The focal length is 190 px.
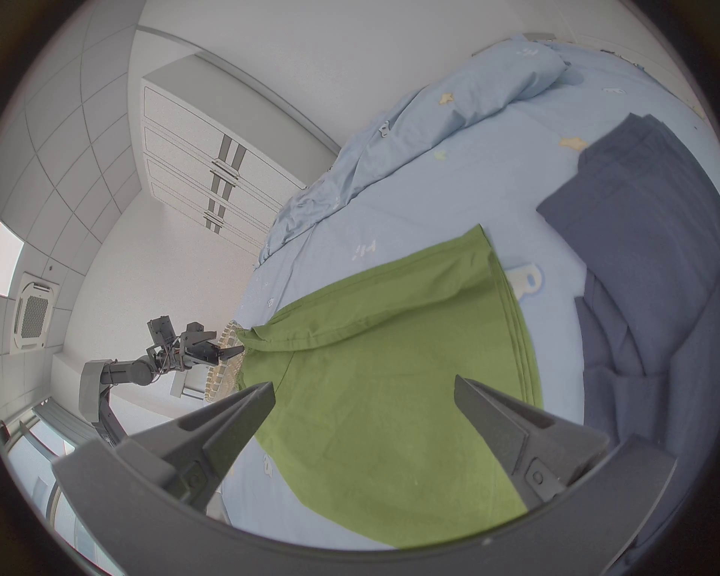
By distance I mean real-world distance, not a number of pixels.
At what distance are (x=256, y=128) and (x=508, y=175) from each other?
145.5cm

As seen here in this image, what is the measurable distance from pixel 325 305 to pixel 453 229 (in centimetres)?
21.4

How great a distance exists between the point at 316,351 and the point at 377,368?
4.60 inches

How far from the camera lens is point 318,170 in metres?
1.25

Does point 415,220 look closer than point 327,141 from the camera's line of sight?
Yes

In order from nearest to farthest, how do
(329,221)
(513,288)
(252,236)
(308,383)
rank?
(513,288) → (308,383) → (329,221) → (252,236)

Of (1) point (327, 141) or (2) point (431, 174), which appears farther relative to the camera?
(1) point (327, 141)

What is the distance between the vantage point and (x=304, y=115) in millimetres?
1121

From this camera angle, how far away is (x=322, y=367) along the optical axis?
24.3cm

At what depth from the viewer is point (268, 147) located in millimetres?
999

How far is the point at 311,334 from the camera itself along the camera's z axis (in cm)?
27.6

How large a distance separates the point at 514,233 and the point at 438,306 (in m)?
0.10

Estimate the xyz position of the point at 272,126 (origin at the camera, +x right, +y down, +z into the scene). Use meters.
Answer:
(-0.594, -1.116, 1.026)

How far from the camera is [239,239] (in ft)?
6.60

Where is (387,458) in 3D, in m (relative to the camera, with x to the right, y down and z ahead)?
(0.023, 0.137, 0.126)

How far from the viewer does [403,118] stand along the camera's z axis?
1.213ft

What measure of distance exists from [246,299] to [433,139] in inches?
44.23

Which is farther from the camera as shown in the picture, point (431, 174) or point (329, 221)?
point (329, 221)

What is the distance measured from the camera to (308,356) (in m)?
0.28

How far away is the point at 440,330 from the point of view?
0.544 ft

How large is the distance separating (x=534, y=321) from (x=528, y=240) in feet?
0.25

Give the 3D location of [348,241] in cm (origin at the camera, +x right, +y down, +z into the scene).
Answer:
(-2.1, -9.6, 38.4)

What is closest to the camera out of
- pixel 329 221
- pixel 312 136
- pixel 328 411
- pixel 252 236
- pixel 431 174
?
pixel 328 411
